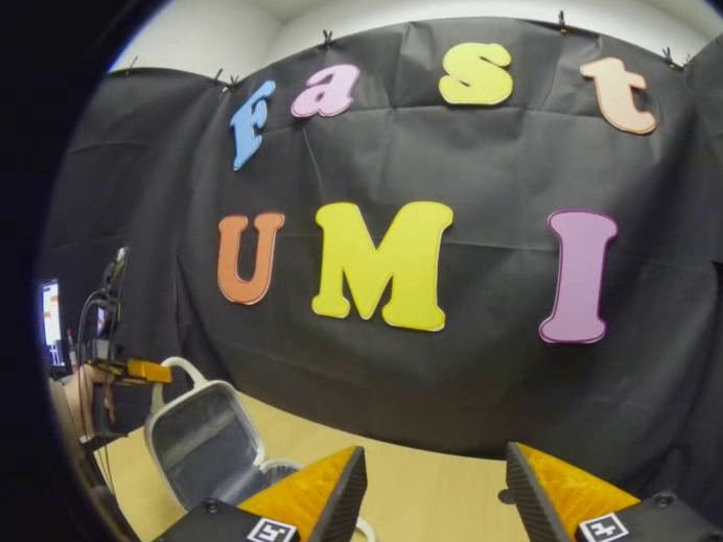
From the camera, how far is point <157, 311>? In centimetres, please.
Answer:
107.3 centimetres
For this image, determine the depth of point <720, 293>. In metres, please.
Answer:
0.484 metres
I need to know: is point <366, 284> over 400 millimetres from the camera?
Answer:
Yes
